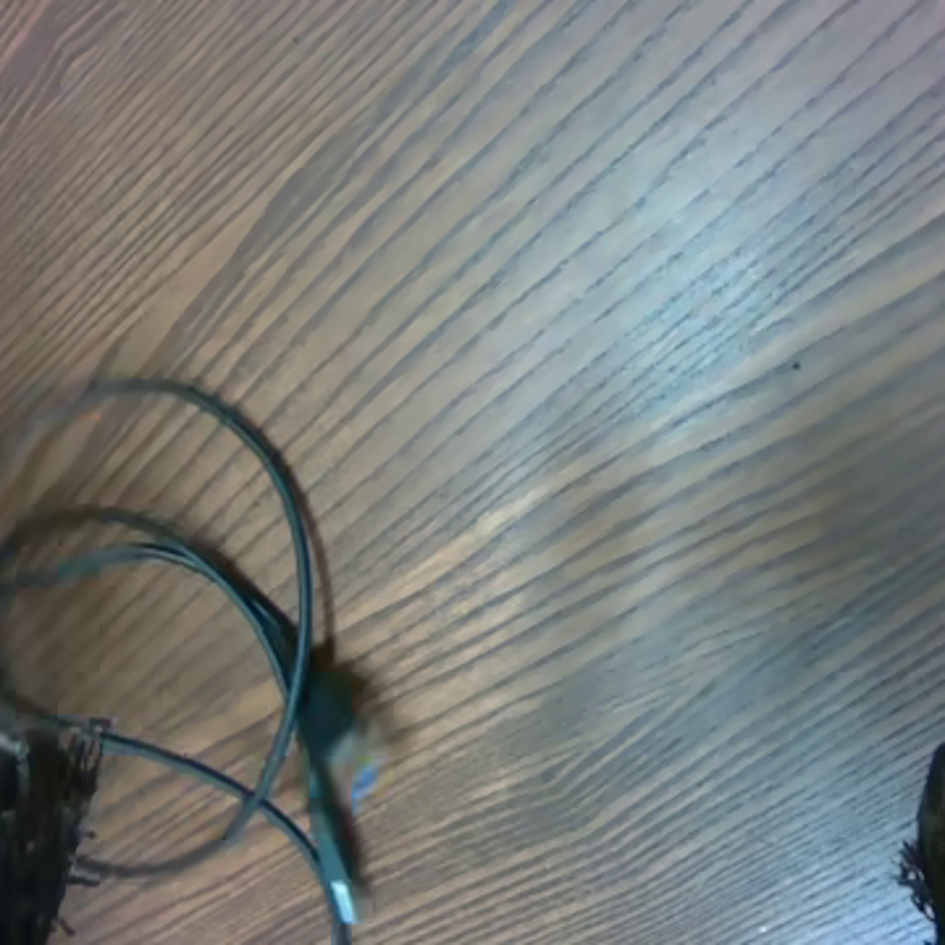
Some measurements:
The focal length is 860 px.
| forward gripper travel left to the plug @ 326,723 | 0.144 metres. |
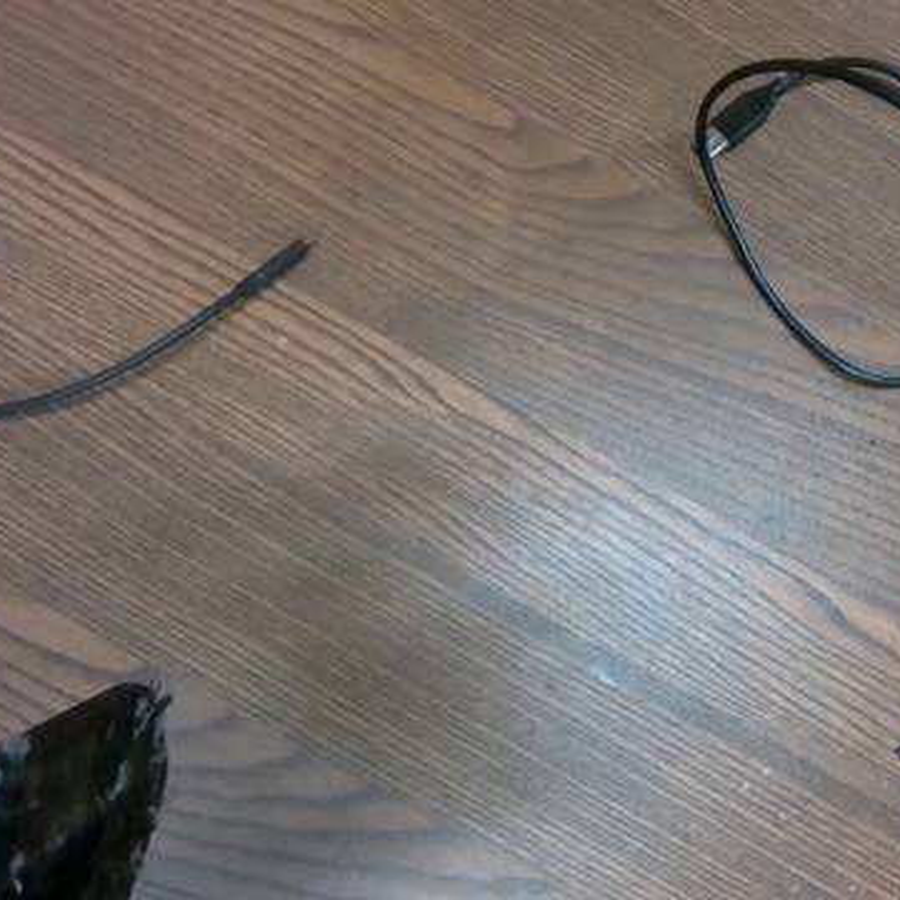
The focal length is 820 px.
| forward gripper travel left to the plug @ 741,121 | 0.345 metres. |
